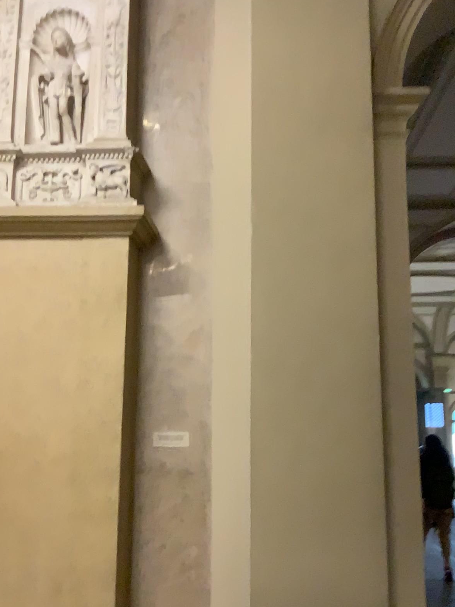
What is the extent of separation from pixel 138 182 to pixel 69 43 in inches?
31.0

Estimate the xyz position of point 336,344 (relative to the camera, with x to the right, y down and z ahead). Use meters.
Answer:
(0.46, 0.17, 2.59)

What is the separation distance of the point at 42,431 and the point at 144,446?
49 centimetres

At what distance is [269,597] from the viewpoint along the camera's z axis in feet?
7.85

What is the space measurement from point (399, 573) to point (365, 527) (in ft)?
0.85

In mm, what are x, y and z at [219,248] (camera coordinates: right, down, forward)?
(-37, -262, 2986)

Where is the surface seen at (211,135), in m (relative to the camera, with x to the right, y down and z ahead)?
(-0.08, -0.85, 3.16)

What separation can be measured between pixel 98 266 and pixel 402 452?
1586 mm

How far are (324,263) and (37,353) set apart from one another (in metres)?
1.35

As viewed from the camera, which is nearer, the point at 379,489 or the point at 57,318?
the point at 379,489

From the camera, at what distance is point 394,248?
279cm

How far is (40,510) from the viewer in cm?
264

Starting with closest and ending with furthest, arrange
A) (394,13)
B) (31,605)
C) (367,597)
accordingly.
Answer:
(367,597), (31,605), (394,13)

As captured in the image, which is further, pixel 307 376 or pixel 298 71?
pixel 298 71

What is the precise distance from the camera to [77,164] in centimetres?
298

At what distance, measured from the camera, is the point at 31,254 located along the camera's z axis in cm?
289

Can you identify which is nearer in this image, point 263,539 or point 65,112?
point 263,539

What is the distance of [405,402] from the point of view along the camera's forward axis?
8.83ft

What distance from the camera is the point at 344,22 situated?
9.49 ft

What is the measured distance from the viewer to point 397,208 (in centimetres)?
284

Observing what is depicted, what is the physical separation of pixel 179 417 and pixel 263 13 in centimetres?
193

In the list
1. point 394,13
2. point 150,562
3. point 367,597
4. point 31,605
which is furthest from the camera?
point 394,13

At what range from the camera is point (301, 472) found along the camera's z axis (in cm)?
249
